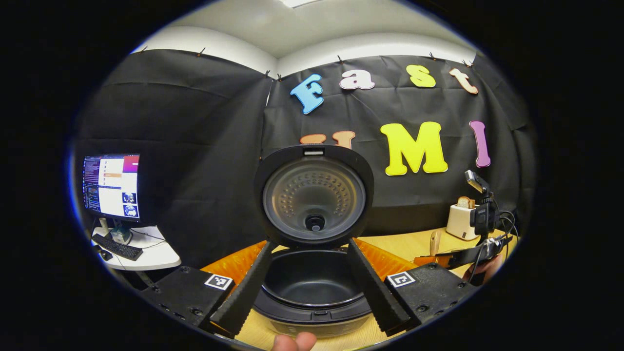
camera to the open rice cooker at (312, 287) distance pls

The camera sees the open rice cooker at (312, 287) at a depth of 25.2 cm.

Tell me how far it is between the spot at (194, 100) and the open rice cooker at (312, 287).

The straight-line distance between the spot at (194, 100) and the open rice cooker at (312, 287) is 101.9 cm.

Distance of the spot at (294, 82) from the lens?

The spot at (294, 82) has a depth from the camera of 93.0 cm.

